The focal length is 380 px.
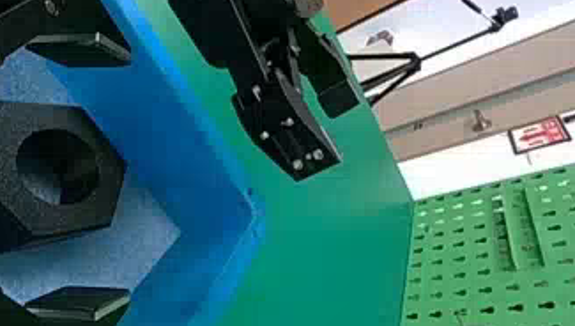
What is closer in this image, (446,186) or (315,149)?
(315,149)

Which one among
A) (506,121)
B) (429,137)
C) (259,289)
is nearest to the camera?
(259,289)

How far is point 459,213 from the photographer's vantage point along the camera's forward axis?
97.5cm

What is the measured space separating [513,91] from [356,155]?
1.230 meters

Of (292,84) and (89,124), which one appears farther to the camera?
(89,124)

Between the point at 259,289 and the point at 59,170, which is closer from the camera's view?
the point at 59,170

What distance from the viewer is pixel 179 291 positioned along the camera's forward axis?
0.912 ft

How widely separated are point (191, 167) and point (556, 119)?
1.430 meters

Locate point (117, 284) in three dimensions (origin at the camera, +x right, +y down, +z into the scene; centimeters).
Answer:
(-13.3, 9.5, 30.0)

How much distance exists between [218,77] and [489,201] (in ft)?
2.576

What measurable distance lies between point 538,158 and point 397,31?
69.32 inches

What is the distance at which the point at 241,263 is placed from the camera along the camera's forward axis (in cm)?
29.7

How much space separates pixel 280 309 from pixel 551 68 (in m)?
1.744

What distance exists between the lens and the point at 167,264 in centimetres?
32.3

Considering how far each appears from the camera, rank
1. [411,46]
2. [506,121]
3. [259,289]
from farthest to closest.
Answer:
[411,46], [506,121], [259,289]

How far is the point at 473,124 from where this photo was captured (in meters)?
1.564

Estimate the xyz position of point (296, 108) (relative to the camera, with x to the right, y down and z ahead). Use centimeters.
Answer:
(0.4, -2.3, 16.4)

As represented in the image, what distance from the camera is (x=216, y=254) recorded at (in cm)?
30.2

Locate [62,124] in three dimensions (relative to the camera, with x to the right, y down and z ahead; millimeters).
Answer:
(-149, -25, 259)

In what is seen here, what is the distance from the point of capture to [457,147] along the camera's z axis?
1490mm

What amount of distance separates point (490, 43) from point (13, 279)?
2.525m

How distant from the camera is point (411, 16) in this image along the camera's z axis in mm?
2588

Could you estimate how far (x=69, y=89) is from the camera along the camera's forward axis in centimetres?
30.9
